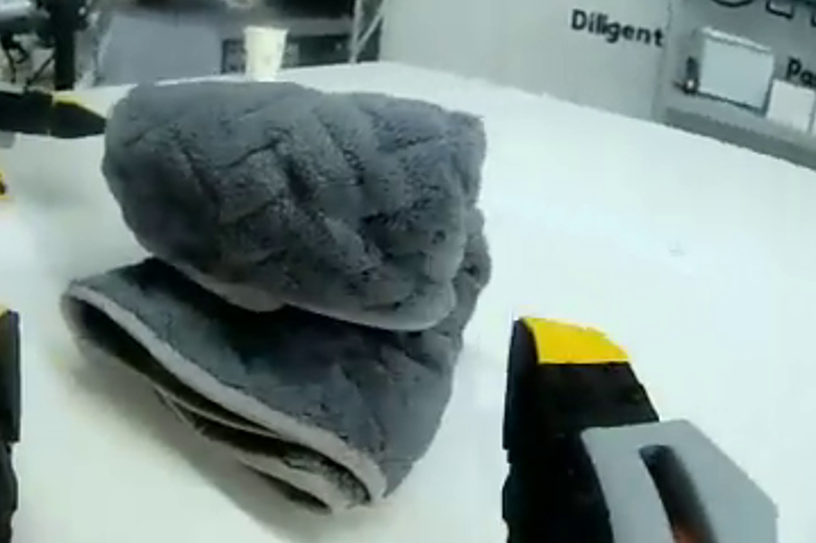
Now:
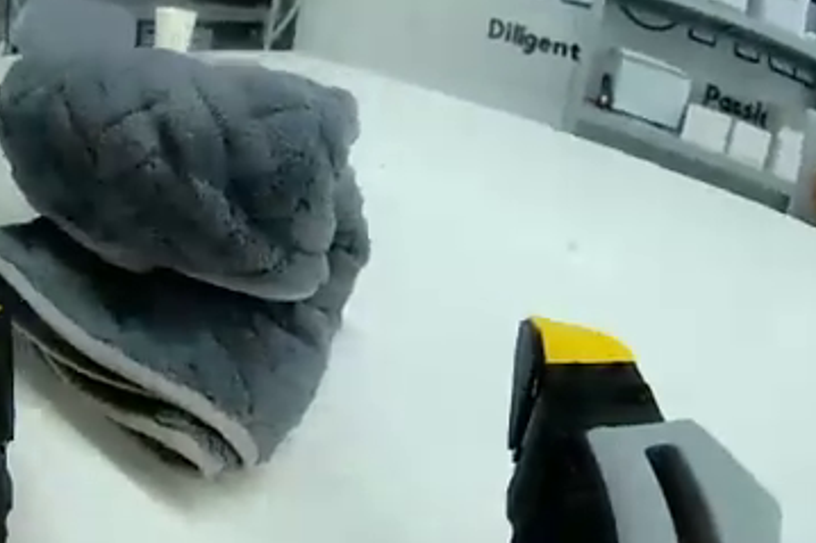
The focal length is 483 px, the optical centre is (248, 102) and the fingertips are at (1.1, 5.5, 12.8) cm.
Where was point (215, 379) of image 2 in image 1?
[348, 419]
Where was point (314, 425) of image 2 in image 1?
[440, 455]
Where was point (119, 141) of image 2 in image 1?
[243, 183]
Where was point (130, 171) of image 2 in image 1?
[256, 212]
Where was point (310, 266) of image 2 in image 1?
[440, 296]
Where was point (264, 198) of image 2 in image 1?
[400, 234]
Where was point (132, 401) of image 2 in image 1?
[261, 443]
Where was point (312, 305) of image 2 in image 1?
[438, 331]
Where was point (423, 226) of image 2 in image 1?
[534, 238]
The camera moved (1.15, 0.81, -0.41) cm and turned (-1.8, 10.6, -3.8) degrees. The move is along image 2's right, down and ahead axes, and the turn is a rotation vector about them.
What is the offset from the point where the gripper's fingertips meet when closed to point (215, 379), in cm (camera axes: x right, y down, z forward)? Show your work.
In image 1: (348, 419)
Lens distortion: too large to triangulate
Depth by eye ≈ 13.5 cm
Right of the camera ≈ -1.1 cm
Down from the camera ≈ 8.9 cm
From the fingertips = (right, down, depth) - fingertips = (-1.1, 8.9, 13.5) - (1.1, 5.5, 12.8) = (-2.2, 3.4, 0.7) cm
Between the fingers? no
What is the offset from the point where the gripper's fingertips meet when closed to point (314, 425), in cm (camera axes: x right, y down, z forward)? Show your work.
In image 1: (440, 455)
Lens distortion: too large to triangulate
Depth by eye ≈ 15.4 cm
Right of the camera ≈ 2.5 cm
Down from the camera ≈ 12.5 cm
From the fingertips = (right, down, depth) - fingertips = (2.5, 12.5, 15.4) - (1.1, 5.5, 12.8) = (1.4, 7.0, 2.6) cm
Between the fingers? no
